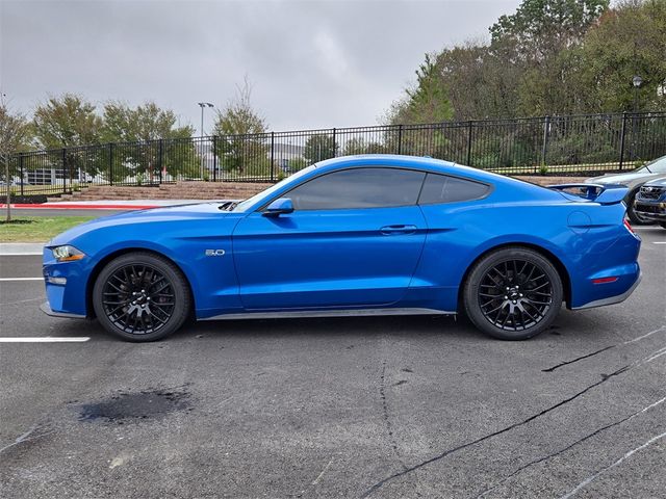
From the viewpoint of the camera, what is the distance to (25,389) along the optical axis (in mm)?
3725

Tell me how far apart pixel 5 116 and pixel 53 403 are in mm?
18298

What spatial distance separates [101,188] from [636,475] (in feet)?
77.6

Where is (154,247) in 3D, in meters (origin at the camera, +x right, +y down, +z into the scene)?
(-1.42, -0.01, 4.54)

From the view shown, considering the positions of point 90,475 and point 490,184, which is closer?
point 90,475

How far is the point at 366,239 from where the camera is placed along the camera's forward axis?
14.8ft

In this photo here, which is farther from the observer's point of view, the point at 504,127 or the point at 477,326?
the point at 504,127

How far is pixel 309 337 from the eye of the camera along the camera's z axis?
4812mm

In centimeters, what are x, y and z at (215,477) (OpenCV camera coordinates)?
(-54, 105, 262)

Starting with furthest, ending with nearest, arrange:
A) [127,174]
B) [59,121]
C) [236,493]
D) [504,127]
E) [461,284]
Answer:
[59,121]
[127,174]
[504,127]
[461,284]
[236,493]

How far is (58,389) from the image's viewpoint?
147 inches

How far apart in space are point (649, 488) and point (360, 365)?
2.01m

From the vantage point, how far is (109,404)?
3461mm

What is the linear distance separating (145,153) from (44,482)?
26.8 metres

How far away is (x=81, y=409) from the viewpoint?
339 centimetres

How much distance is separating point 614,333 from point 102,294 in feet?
14.0

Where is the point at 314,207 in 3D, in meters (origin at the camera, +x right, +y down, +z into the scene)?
(-0.15, -0.34, 4.65)

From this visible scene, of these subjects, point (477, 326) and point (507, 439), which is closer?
point (507, 439)

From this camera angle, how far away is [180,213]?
4.86 m

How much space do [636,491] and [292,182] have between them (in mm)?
3208

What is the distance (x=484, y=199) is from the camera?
15.4 ft

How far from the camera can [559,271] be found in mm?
4680

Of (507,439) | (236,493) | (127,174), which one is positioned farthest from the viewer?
(127,174)
